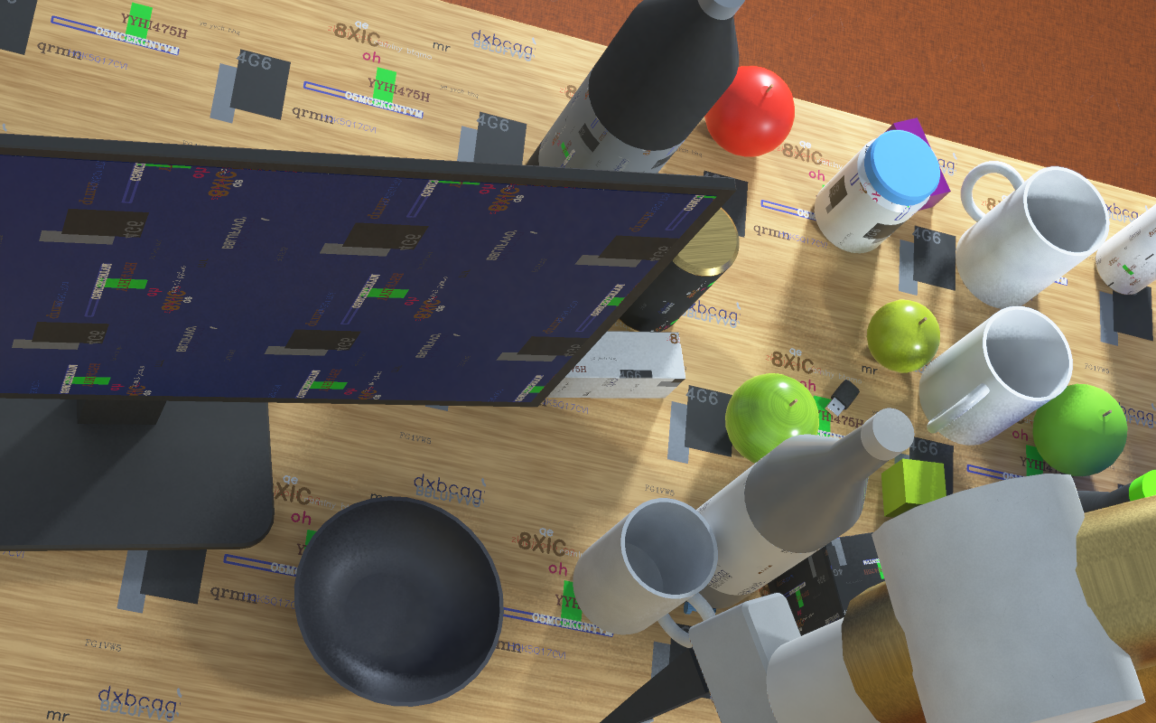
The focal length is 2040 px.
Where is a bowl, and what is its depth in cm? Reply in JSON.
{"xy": [398, 601], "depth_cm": 147.4}
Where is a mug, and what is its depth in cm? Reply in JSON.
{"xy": [974, 386], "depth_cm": 162.9}
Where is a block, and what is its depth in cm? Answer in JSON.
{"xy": [911, 485], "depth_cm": 162.1}
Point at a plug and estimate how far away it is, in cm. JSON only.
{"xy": [842, 398], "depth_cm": 166.2}
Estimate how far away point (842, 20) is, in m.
3.016
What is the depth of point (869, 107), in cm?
297.3
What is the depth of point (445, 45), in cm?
167.0
